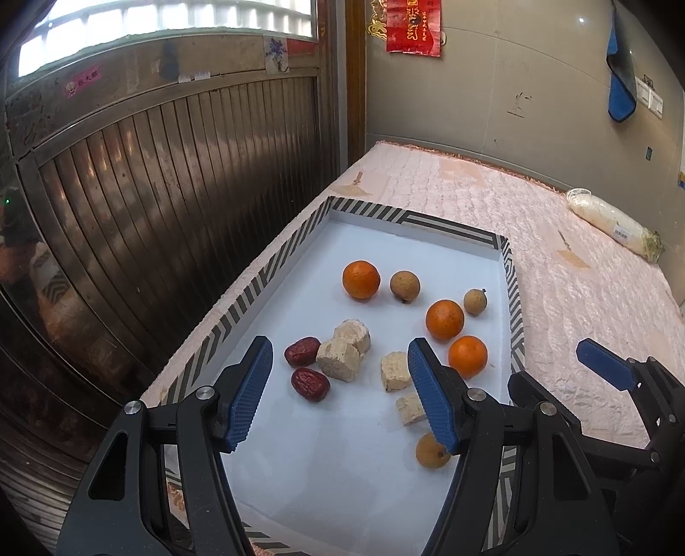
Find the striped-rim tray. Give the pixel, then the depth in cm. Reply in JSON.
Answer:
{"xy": [274, 274], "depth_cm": 23.7}

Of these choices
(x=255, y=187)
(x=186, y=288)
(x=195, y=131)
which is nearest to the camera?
(x=195, y=131)

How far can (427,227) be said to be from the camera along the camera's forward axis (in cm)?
28.9

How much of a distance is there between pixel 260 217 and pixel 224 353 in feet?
1.20

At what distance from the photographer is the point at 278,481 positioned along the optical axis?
0.13 meters

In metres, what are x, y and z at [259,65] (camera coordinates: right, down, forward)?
(-0.134, -0.362, 0.322)

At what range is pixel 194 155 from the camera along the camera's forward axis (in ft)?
0.98

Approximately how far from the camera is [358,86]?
617mm

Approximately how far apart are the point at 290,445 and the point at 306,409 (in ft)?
0.10

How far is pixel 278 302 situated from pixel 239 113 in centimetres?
32.9

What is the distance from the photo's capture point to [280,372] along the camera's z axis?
188 mm

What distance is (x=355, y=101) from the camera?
2.107ft

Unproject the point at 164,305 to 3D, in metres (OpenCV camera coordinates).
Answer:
(-0.251, 0.037, 0.319)

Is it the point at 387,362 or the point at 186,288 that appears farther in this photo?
the point at 186,288

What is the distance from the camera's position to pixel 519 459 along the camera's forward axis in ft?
0.18

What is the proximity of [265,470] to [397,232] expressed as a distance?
277 millimetres

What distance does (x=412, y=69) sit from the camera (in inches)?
22.17

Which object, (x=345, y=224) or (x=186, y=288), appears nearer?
(x=345, y=224)
